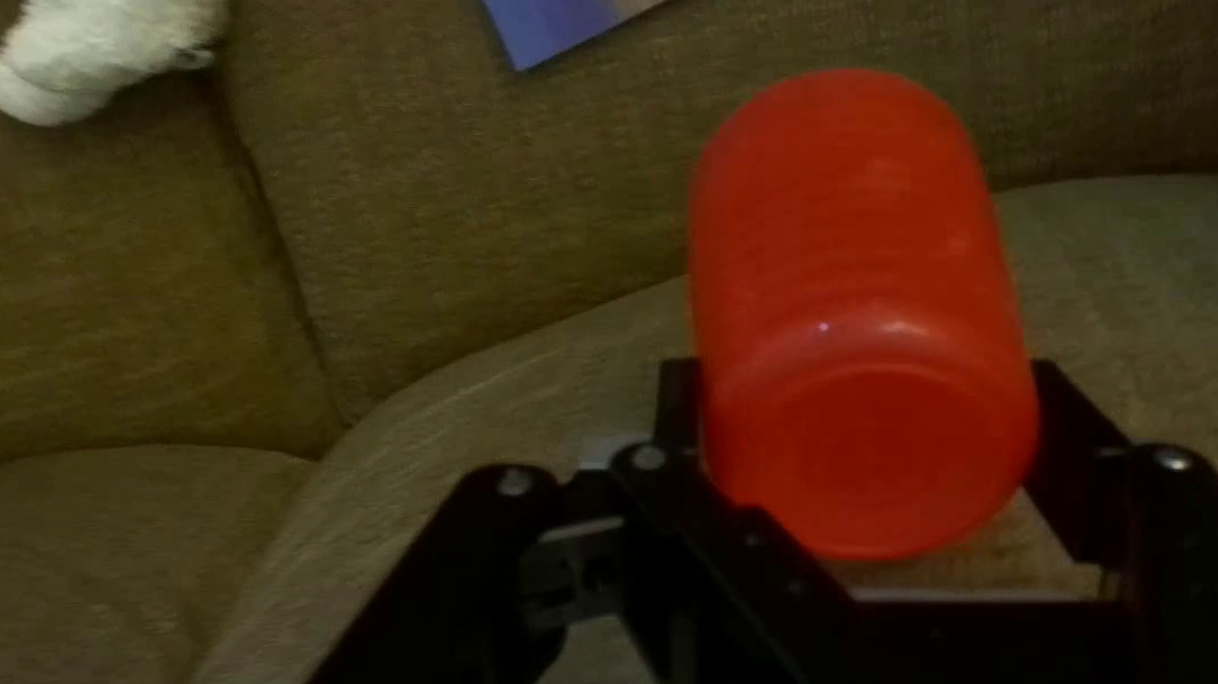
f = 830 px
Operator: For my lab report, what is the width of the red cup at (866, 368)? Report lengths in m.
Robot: I'd put it at 0.058 metres.
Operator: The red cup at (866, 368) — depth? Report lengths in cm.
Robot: Its depth is about 13.4 centimetres.
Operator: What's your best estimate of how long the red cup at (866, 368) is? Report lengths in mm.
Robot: Probably 100 millimetres.
